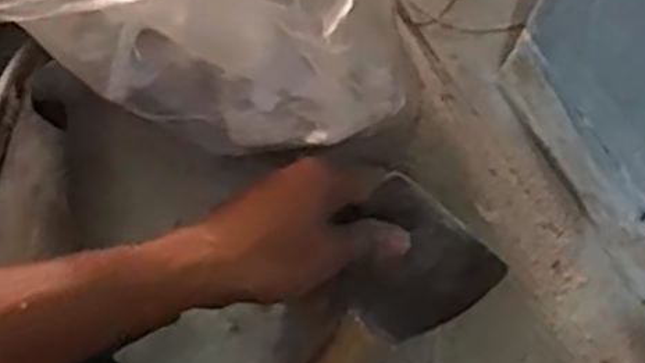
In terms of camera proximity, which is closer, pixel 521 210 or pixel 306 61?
pixel 306 61

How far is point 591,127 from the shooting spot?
0.480 m

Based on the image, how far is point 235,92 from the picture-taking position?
472mm

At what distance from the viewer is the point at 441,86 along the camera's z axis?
1.933 ft

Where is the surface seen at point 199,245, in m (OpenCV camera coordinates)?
(-0.056, 0.029, 0.420)

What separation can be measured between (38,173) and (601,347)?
343mm

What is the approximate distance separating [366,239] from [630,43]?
0.530 ft

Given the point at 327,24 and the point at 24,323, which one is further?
the point at 327,24

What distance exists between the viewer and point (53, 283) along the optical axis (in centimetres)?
39.9

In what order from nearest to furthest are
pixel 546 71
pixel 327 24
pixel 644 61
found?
pixel 644 61, pixel 327 24, pixel 546 71

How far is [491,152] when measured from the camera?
577mm

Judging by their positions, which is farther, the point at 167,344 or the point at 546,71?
the point at 167,344

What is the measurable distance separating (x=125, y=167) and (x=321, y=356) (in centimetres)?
18.1

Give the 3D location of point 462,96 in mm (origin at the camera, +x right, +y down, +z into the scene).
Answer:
(90, -54, 586)

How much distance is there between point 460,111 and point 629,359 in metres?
0.184

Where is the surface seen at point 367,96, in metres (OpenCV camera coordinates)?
(0.023, -0.043, 0.470)

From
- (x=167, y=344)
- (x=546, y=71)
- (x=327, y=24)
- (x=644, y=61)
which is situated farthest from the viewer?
(x=167, y=344)

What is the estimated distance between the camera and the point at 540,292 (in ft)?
1.815

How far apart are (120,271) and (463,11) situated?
0.300 meters

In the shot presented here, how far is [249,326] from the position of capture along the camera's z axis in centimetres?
56.0

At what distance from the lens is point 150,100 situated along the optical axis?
0.459 meters

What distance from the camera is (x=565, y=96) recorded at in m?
0.491
